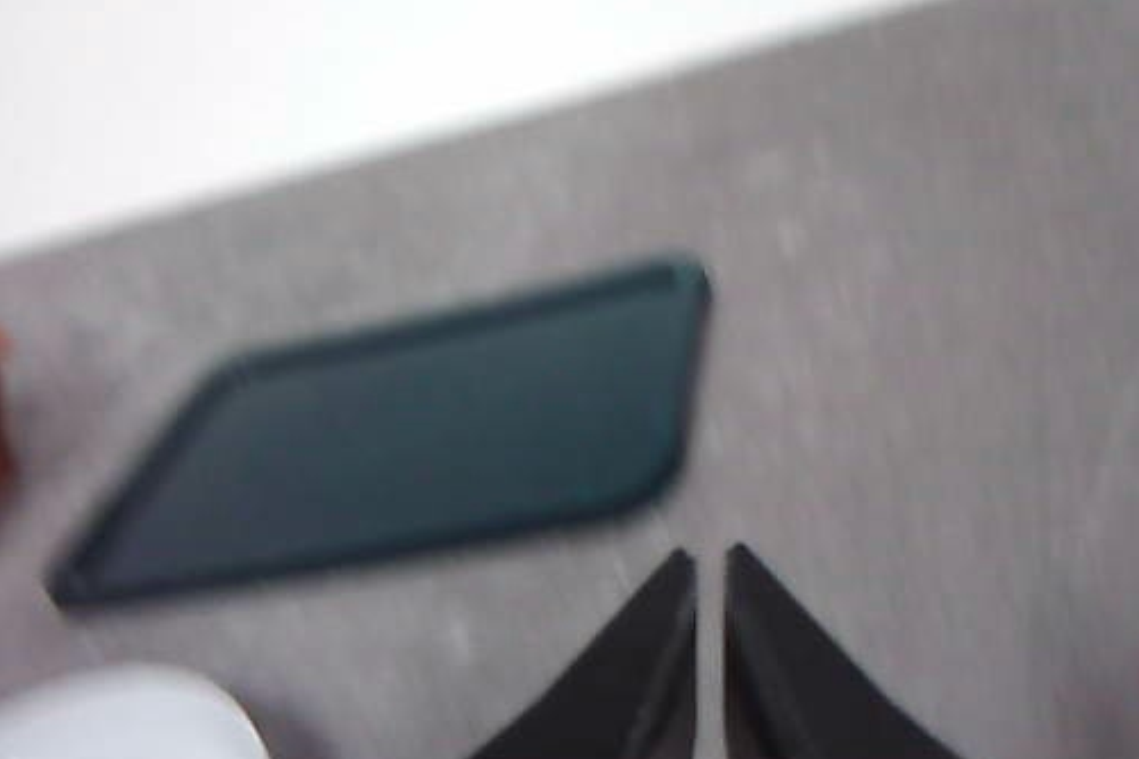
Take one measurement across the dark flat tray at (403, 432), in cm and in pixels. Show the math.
Real size ≈ 26.5 cm
Opposite edges: (99, 514), (696, 374)
Apparent size = sqrt((696 - 99)^2 + (514 - 374)^2) = 613 px
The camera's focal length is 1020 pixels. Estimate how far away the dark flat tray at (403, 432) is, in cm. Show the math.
Depth = focal length * real size / apparent size = 1020 * 26.5 / 613 = 44.1 cm
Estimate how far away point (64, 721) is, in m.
0.33
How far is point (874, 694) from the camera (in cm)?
8.8
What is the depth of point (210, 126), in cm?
76.7
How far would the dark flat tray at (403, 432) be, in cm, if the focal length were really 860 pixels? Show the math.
Depth = focal length * real size / apparent size = 860 * 26.5 / 613 = 37.2 cm
